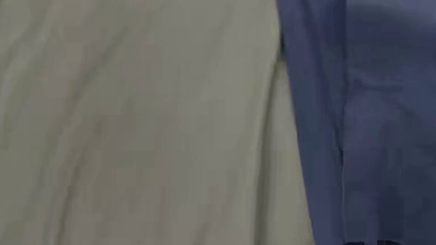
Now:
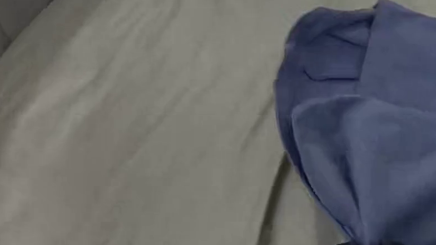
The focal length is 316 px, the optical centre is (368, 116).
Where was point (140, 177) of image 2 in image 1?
[96, 121]
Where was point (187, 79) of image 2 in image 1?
[139, 0]
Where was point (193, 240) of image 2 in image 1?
[175, 182]
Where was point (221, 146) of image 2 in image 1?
[192, 63]
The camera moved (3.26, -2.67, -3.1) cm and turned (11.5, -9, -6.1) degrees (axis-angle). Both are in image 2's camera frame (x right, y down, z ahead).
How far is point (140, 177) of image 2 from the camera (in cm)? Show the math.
In image 1: (96, 121)
Lens distortion: too large to triangulate
Estimated depth ~ 18.5 cm
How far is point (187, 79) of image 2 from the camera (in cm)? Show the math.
In image 1: (139, 0)
Lens distortion: too large to triangulate
Estimated depth ~ 24.9 cm
